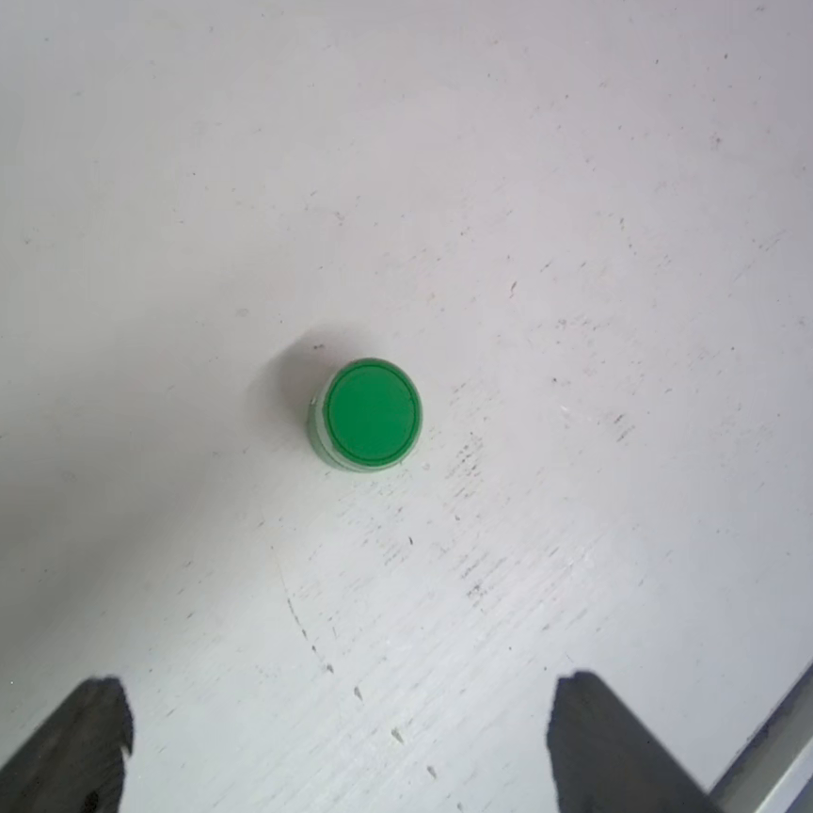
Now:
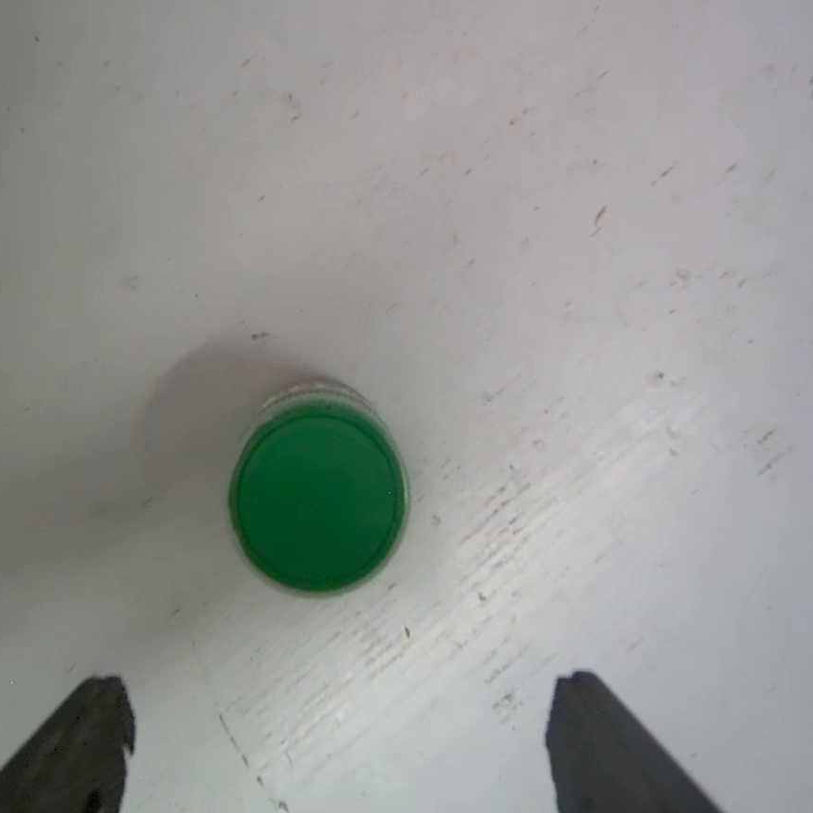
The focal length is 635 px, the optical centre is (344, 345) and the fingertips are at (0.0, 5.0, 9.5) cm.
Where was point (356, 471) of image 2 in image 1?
[392, 394]
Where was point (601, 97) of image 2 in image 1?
[509, 222]
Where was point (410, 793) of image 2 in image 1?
[416, 658]
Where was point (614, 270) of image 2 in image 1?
[524, 317]
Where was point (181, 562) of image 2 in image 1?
[269, 487]
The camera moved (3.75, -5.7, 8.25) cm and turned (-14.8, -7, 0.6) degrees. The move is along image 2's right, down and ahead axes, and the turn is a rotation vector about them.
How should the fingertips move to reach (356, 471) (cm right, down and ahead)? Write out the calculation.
Match in image 1: (392, 394)
Lens distortion: small
With the camera's turn undone = (392, 394) rotated by (14.8, 7, -0.6) degrees = (472, 227)
Parallax in y = 227 - 471 = -244 px
Pixels from centre = 227 - 345 = -118 px
Depth = (focal length * move down - pixels from centre * move ahead) / parallax = (635 * (-5.7) - (-118) * 8.25) / (-244) = (-3619.5 - (-973.5)) / (-244) = -2646 / (-244) = 10.8 cm
Right of the camera: about 0.2 cm
Down from the camera: about 2.0 cm
From the fingertips = (right, down, depth) - fingertips = (0.2, 2.0, 10.8) - (0.0, 5.0, 9.5) = (0.2, -3.0, 1.3) cm
Between the fingers? no
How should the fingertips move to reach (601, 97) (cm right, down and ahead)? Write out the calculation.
Match in image 1: (509, 222)
Lens distortion: small
With the camera's turn undone = (509, 222) rotated by (14.8, 7, -0.6) degrees = (613, 26)
Parallax in y = 26 - 97 = -71 px
Pixels from centre = 26 - 345 = -319 px
Depth = (focal length * move down - pixels from centre * move ahead) / parallax = (635 * (-5.7) - (-319) * 8.25) / (-71) = (-3619.5 - (-2631.75)) / (-71) = -987.75 / (-71) = 13.9 cm
Right of the camera: about 5.7 cm
Down from the camera: about -5.1 cm
From the fingertips = (right, down, depth) - fingertips = (5.7, -5.1, 13.9) - (0.0, 5.0, 9.5) = (5.7, -10.1, 4.4) cm
Between the fingers? no
